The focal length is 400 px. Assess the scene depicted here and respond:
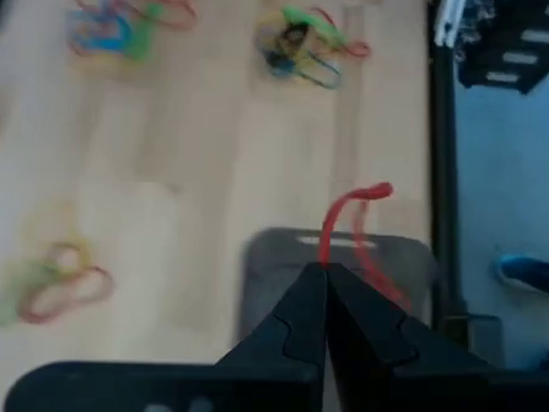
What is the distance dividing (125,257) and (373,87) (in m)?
0.292

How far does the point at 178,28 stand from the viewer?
0.425 m

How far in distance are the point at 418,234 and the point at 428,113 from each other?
4.96 inches

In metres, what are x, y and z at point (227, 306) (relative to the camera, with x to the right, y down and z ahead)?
(-0.040, 0.086, 0.337)

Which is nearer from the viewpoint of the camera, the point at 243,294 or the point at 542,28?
the point at 243,294

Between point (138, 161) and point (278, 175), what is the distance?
0.437 ft

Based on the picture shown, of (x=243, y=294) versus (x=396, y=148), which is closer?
(x=243, y=294)

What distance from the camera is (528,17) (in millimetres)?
469

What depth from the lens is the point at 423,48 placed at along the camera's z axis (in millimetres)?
423

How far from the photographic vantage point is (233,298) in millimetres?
340

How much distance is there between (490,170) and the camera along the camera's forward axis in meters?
1.191

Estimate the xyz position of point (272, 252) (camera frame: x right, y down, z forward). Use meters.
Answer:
(-0.002, 0.041, 0.353)

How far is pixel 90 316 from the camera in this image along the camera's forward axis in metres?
0.332

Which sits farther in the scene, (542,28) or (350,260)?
(542,28)

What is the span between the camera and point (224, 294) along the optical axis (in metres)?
0.340

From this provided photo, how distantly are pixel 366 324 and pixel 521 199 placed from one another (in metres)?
1.305

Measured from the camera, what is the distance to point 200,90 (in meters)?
0.402

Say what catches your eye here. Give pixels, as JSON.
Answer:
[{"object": "red rubber band", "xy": [351, 225]}]
